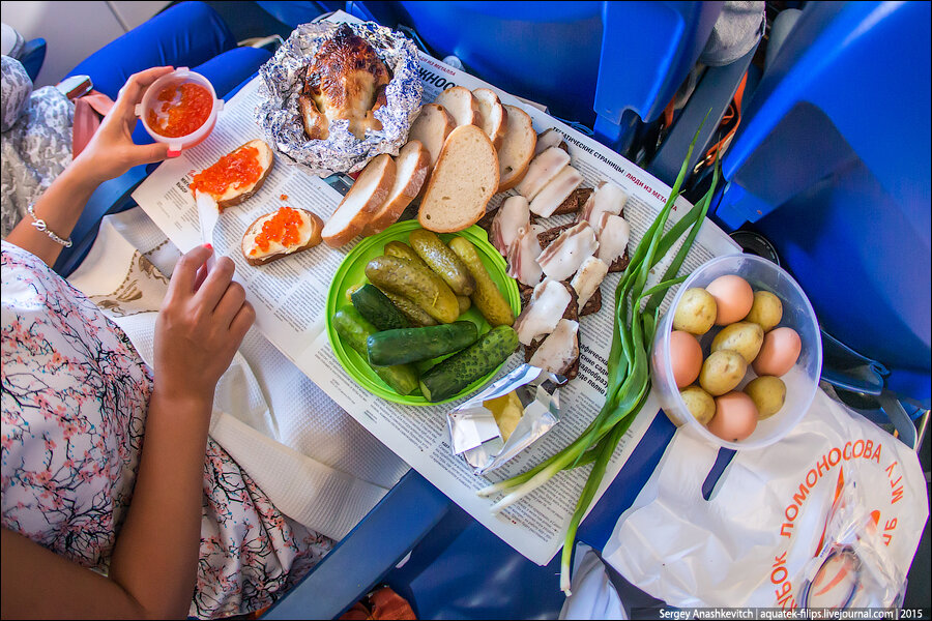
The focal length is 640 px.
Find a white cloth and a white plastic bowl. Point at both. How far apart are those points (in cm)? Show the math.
White cloth: at (249, 394), depth ~ 66.9 cm
White plastic bowl: at (791, 319), depth ~ 60.5 cm
Offset in the image plane ~ 54.5 cm
Depth offset = 66.9 - 60.5 = 6.4 cm
Distance = sqrt(offset in the image plane**2 + depth offset**2) = sqrt(54.5**2 + 6.4**2) = 54.9 cm
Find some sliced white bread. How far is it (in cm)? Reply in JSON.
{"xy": [460, 182], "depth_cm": 66.0}
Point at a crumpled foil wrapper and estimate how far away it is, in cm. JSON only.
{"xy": [341, 138], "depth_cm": 63.7}
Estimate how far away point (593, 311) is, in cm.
65.0
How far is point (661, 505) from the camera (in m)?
0.576
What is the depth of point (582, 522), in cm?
60.2
